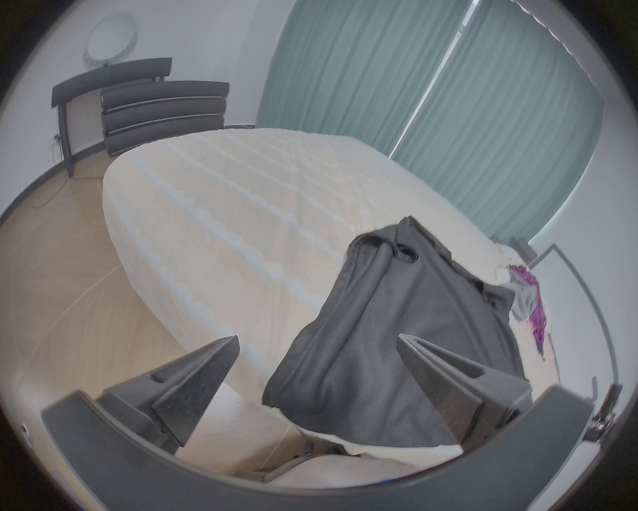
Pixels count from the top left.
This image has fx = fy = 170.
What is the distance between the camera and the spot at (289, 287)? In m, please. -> 0.170m
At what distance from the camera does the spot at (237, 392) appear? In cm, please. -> 11.5cm
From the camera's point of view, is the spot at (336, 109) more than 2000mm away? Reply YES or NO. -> NO
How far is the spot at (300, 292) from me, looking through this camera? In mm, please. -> 171mm
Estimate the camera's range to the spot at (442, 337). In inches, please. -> 7.5in
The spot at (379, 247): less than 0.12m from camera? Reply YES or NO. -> NO
